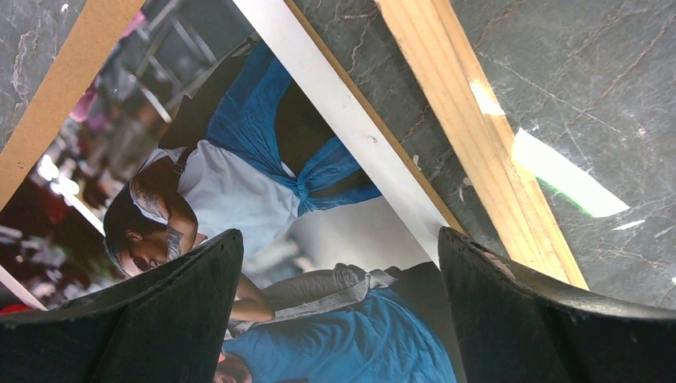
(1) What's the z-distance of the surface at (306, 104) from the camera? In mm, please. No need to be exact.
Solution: In this image, the depth of the surface at (306, 104) is roughly 144 millimeters.
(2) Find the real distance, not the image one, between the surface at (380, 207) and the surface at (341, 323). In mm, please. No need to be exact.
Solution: The 3D distance between the surface at (380, 207) and the surface at (341, 323) comes to 76 millimeters.
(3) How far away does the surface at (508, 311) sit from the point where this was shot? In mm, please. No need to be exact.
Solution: From the lens, the surface at (508, 311) is about 86 millimeters away.
